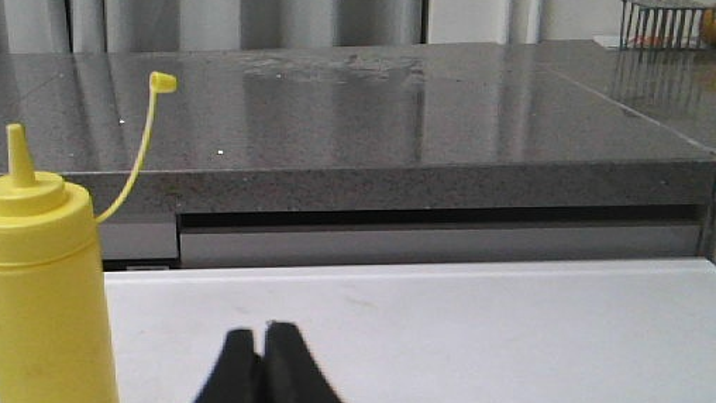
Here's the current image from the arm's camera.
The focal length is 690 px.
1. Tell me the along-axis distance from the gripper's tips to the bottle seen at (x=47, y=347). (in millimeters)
approximately 191 millimeters
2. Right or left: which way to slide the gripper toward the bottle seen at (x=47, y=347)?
left
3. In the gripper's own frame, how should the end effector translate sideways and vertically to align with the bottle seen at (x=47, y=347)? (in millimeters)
left by 108 millimeters; down by 120 millimeters
